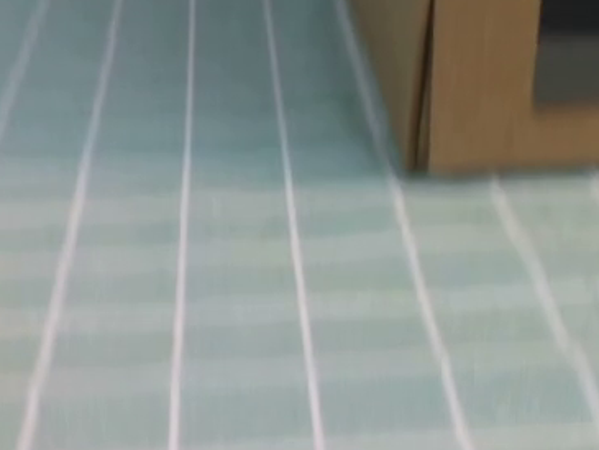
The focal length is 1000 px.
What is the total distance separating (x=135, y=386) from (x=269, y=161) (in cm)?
16.4

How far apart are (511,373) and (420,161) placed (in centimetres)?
13.9

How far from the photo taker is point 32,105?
53.0 centimetres

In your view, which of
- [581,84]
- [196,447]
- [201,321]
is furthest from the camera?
[581,84]

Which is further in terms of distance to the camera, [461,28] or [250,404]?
[461,28]

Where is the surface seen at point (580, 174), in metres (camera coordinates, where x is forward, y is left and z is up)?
(0.464, -0.130, 0.023)

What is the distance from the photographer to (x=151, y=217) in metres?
0.439

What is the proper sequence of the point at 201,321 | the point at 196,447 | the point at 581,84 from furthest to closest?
the point at 581,84 > the point at 201,321 > the point at 196,447

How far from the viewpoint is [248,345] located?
36.5 centimetres

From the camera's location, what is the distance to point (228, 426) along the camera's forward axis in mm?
329

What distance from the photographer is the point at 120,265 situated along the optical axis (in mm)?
409

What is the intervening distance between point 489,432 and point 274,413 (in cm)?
7.2

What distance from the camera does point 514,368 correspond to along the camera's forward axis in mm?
352

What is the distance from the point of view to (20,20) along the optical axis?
2.057ft

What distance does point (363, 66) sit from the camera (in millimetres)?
569

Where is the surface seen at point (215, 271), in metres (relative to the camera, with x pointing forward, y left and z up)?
(0.404, 0.034, -0.019)

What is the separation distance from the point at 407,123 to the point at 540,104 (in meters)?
0.059

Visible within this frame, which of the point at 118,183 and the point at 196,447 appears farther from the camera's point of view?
the point at 118,183

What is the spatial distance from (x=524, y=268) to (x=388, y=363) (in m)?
0.083

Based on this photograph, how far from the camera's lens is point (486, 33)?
42.0 cm

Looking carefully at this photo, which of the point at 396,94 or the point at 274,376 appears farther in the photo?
the point at 396,94

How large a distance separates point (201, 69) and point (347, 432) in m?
0.296

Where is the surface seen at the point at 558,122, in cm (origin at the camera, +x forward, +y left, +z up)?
(44.5, -11.5, 4.6)
